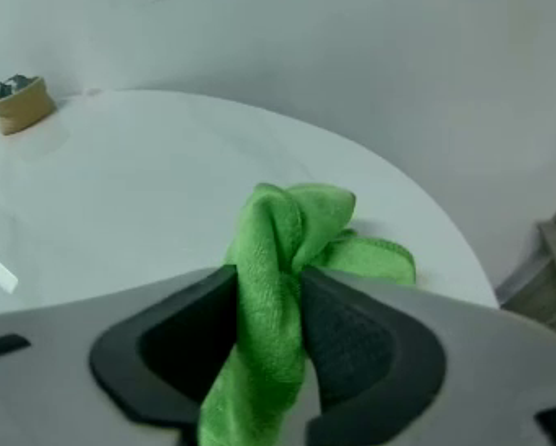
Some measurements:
Q: How much larger is the depth of the surface at column 173, row 26 than that of the surface at column 88, row 198?
A: ~7.2 cm.
Q: How much larger is the depth of the surface at column 304, row 102 than that of the cloth at column 278, row 273?
A: ~26.8 cm.
Q: How much larger is the depth of the surface at column 212, row 102 than that of the tabletop at column 121, row 175?
A: ~8.6 cm.
Q: The surface at column 388, row 12 is how far from the camera?
A: ~23.9 cm.
Q: What's the distance to the surface at column 463, row 293 from the camera position?
A: ~15.1 cm.
Q: If you measured straight from the tabletop at column 121, row 175 to the cloth at column 278, row 273 with a ruler, what would you get?
A: ~23.8 cm.
Q: Depth estimate for the surface at column 465, row 195, please.
A: ~47.8 cm.
